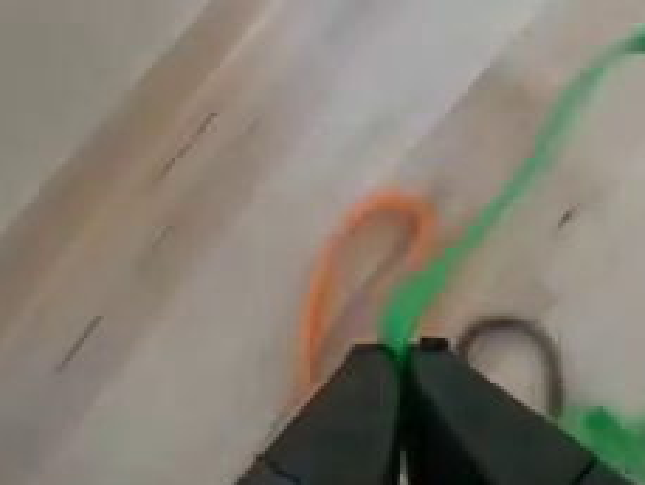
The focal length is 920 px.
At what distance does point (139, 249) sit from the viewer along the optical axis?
170 mm

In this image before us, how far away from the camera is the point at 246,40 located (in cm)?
16.6

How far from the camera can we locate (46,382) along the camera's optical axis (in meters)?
0.17

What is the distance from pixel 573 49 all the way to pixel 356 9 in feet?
0.14

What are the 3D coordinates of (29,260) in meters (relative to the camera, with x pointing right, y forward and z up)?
(-0.054, 0.167, -0.003)

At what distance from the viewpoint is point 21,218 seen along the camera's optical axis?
0.17 m

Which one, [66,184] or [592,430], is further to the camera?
[592,430]

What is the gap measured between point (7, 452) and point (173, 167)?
0.206 ft

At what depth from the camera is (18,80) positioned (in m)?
0.16

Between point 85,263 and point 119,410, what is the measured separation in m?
0.03

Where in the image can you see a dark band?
(516, 353)

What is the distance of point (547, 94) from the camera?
0.578ft

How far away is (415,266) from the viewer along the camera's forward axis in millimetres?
178

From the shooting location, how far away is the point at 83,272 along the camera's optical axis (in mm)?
169

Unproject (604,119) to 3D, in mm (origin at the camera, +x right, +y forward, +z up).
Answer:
(55, 179, 24)

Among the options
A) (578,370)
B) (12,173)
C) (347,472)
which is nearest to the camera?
(347,472)

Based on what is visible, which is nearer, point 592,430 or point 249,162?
point 249,162

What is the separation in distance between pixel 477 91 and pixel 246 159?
4.6cm
